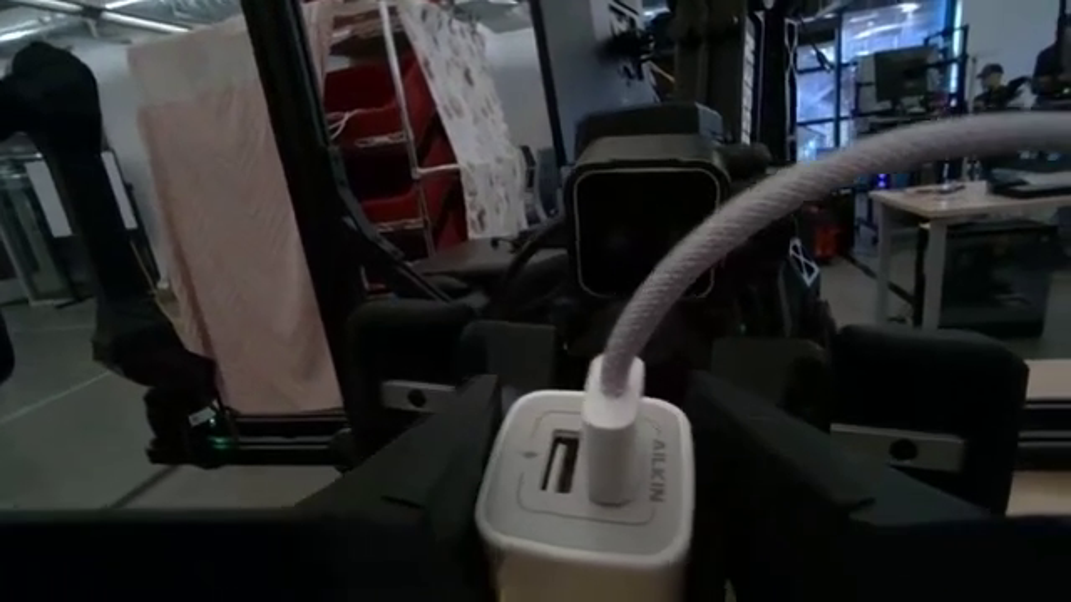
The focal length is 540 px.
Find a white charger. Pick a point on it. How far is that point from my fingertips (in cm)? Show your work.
Where the fingertips would meet: pixel (591, 394), depth ≈ 10.9 cm
White charger: pixel (586, 502), depth ≈ 7.5 cm
Forward = object depth - fingertip depth = 7.5 - 10.9 = -3.4 cm
Right of the fingertips ≈ -0.4 cm
Down from the fingertips ≈ 0.9 cm
Distance = √(forward² + right² + down²) = √((-3.4)² + (-0.4)² + 0.9²) = 3.5 cm
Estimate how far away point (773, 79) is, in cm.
32.7
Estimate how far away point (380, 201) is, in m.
2.023
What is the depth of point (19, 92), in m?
0.467
